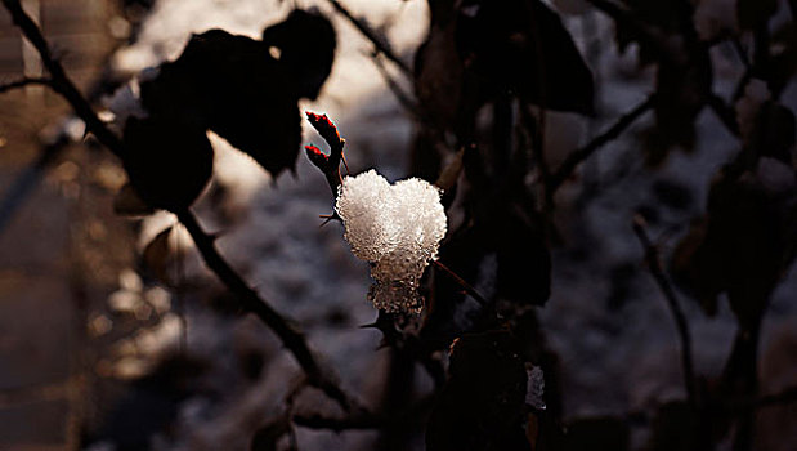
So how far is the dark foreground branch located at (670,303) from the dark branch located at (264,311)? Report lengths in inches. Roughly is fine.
8 inches
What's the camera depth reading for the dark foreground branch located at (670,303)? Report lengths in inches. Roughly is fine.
20 inches
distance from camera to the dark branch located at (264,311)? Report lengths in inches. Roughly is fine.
16 inches
